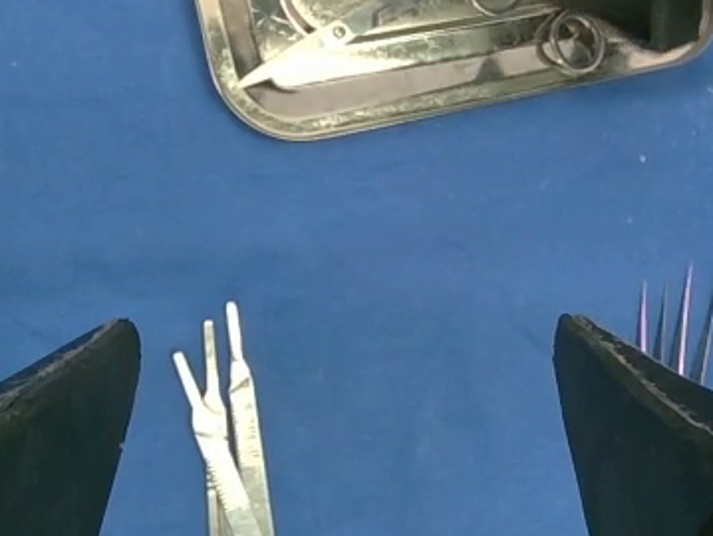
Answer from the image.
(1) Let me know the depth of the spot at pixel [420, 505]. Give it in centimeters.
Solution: 33 centimeters
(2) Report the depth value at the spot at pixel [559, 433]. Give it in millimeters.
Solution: 350 millimeters
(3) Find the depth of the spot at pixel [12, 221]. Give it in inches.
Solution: 11 inches
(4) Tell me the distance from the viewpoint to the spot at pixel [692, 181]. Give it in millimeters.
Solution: 358 millimeters
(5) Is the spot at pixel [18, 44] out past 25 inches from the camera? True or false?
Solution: false
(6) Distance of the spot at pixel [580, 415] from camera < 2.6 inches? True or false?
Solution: false
